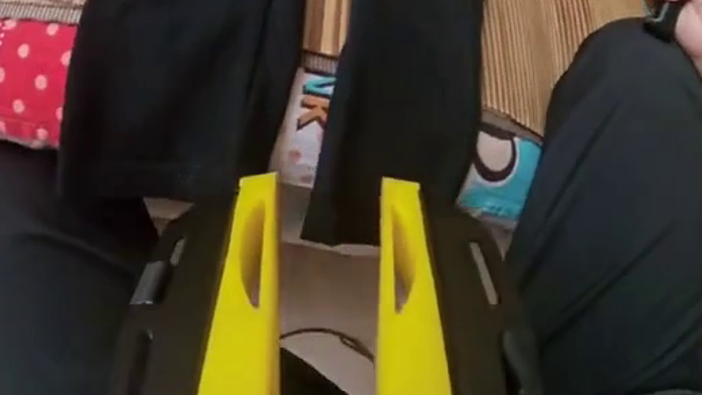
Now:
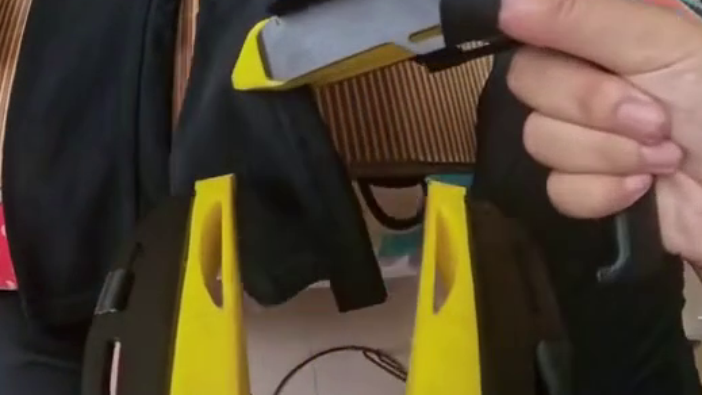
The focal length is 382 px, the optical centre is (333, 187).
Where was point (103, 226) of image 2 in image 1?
[204, 80]
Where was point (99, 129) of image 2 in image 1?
out of view
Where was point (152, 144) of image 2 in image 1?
[286, 8]
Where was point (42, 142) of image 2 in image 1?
out of view
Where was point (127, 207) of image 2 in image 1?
[242, 65]
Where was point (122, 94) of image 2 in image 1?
out of view
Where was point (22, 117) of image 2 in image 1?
out of view
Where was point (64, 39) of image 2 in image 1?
out of view
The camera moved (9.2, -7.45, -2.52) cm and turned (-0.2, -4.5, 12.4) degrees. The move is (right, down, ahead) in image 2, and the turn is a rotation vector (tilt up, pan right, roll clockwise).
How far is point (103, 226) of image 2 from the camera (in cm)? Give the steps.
Same point in image 1: (204, 80)
Lens distortion: too large to triangulate
Depth by eye: about 24.0 cm
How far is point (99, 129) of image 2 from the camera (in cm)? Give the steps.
Same point in image 1: out of view, so can't triangulate
Depth by eye: about 24.4 cm
